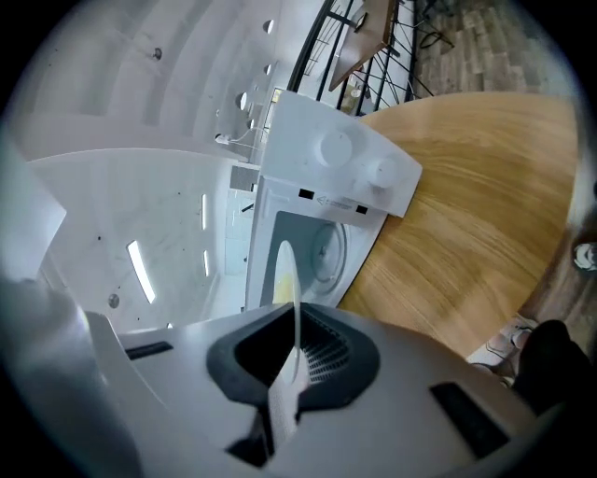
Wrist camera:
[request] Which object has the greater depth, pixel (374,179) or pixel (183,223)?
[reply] pixel (183,223)
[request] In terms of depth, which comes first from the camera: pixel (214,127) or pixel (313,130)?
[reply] pixel (313,130)
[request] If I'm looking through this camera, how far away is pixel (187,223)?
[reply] approximately 12 feet
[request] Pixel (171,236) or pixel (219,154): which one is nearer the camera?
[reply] pixel (219,154)
